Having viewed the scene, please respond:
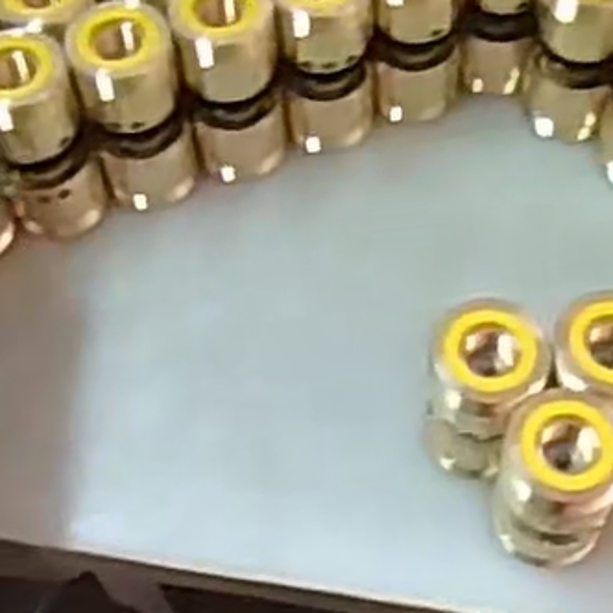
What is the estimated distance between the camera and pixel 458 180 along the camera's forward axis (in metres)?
0.546

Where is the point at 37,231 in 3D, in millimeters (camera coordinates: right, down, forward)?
(-117, -33, 529)

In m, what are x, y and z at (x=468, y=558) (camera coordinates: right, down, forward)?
(0.062, 0.096, 0.461)

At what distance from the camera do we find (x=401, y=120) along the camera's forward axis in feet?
1.838

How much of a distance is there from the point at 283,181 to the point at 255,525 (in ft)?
0.541

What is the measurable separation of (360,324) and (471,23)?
14.6 centimetres

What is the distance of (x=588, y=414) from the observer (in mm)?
396

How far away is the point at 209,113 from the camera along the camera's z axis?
1.665 feet

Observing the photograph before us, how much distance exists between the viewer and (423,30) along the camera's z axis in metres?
0.498

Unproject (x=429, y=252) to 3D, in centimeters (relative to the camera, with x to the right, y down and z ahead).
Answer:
(5.5, -2.4, 53.1)

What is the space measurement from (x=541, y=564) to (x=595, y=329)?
0.100 m

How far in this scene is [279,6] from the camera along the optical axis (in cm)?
47.6

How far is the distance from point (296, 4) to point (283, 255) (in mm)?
112

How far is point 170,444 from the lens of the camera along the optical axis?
0.480 meters

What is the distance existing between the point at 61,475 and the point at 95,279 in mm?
90

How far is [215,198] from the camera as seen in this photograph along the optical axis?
54.7 cm

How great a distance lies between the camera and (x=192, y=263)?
1.722 ft
